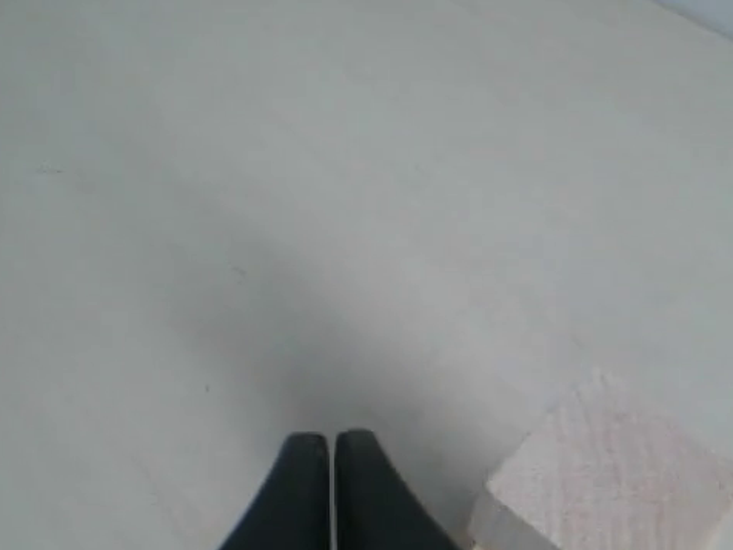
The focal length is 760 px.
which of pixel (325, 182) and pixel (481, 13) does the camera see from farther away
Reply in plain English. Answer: Pixel (481, 13) is more distant.
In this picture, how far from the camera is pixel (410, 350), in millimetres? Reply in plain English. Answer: Close to 434 millimetres.
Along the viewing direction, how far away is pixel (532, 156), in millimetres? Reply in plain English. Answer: Maybe 513 millimetres.
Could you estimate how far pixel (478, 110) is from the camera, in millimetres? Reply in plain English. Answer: Close to 539 millimetres.
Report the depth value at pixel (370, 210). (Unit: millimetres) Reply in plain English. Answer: 493 millimetres or so.
